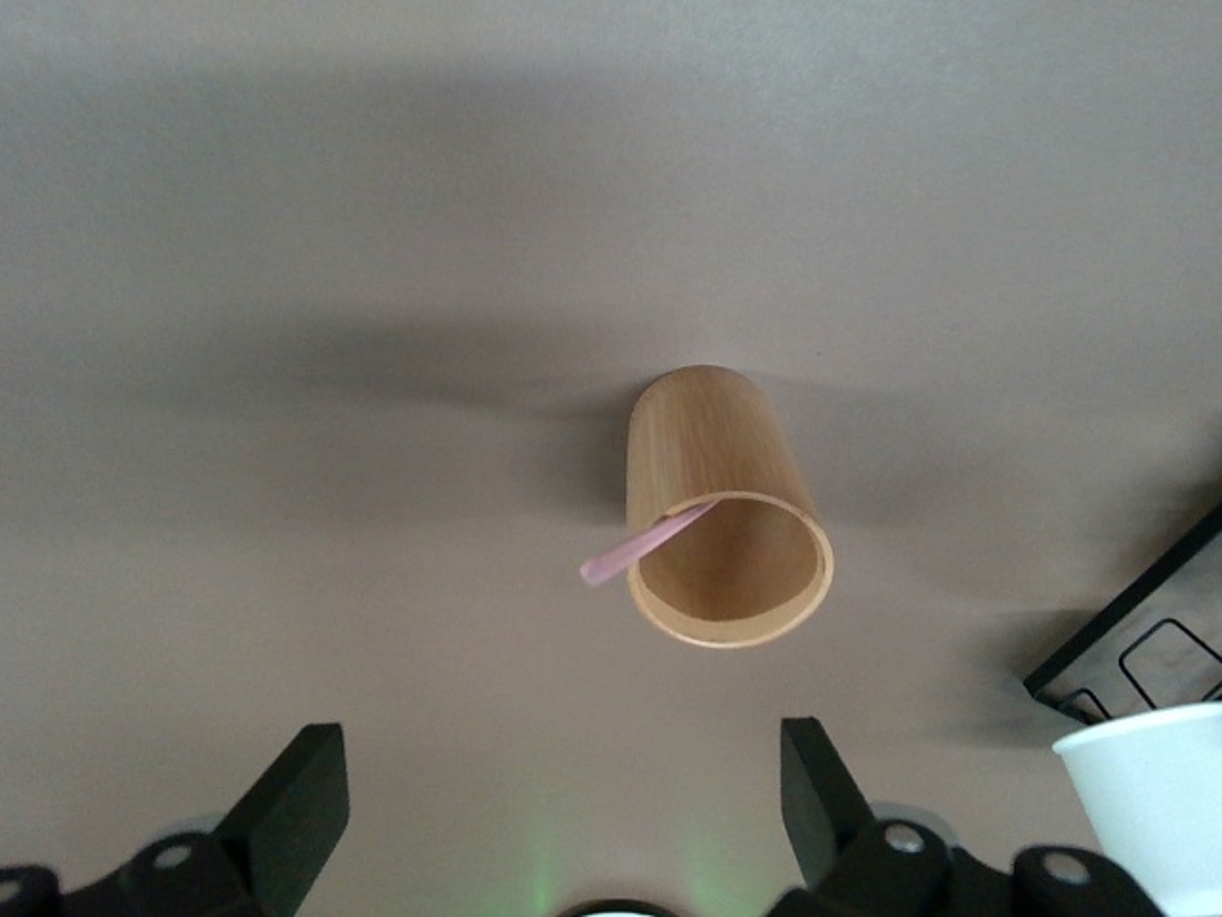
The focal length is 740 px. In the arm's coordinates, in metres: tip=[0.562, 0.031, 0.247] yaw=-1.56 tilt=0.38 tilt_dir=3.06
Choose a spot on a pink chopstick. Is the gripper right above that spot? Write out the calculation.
Pink chopstick: at (613, 562)
Where the gripper would land: (604, 350)
Offset right in the image: about 0.008 m
Offset up in the image: about -0.009 m
Image right, in the arm's axes = (cos(yaw), sin(yaw)) = (cos(-1.56), sin(-1.56)) = (0.011, -1.000)
Image up, in the arm's axes = (-sin(yaw), cos(yaw)) = (1.000, 0.011)
Move = offset right * image right + offset up * image up = 0.008 * (0.011, -1.000) + (-0.009) * (1.000, 0.011) = (-0.009, -0.008) m
Target = tip + move = (0.562, 0.031) + (-0.009, -0.008) = (0.553, 0.023) m
Distance to move = sqrt((-0.009)^2 + (-0.008)^2) = 0.012 m
Lined up (within 0.02 m)? 0.012 < 0.02, so yes
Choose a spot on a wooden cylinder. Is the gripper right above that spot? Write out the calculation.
Wooden cylinder: at (739, 577)
Where the gripper would land: (604, 350)
Offset right in the image: about 0.063 m
Offset up in the image: about -0.080 m
Image right, in the arm's axes = (cos(yaw), sin(yaw)) = (cos(-1.56), sin(-1.56)) = (0.011, -1.000)
Image up, in the arm's axes = (-sin(yaw), cos(yaw)) = (1.000, 0.011)
Move = offset right * image right + offset up * image up = 0.063 * (0.011, -1.000) + (-0.080) * (1.000, 0.011) = (-0.079, -0.064) m
Target = tip + move = (0.562, 0.031) + (-0.079, -0.064) = (0.483, -0.033) m
Distance to move = sqrt((-0.079)^2 + (-0.064)^2) = 0.102 m
Lined up (within 0.02 m)? 0.102 >= 0.02, so no
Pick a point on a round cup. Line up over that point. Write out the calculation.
Round cup: at (1142, 772)
Where the gripper would land: (604, 350)
Offset right in the image: about 0.270 m
Offset up in the image: about -0.183 m
Image right, in the arm's axes = (cos(yaw), sin(yaw)) = (cos(-1.56), sin(-1.56)) = (0.011, -1.000)
Image up, in the arm's axes = (-sin(yaw), cos(yaw)) = (1.000, 0.011)
Move = offset right * image right + offset up * image up = 0.270 * (0.011, -1.000) + (-0.183) * (1.000, 0.011) = (-0.180, -0.272) m
Target = tip + move = (0.562, 0.031) + (-0.180, -0.272) = (0.382, -0.241) m
Distance to move = sqrt((-0.180)^2 + (-0.272)^2) = 0.326 m
Lined up before the move (within 0.02 m)? 0.326 >= 0.02, so no
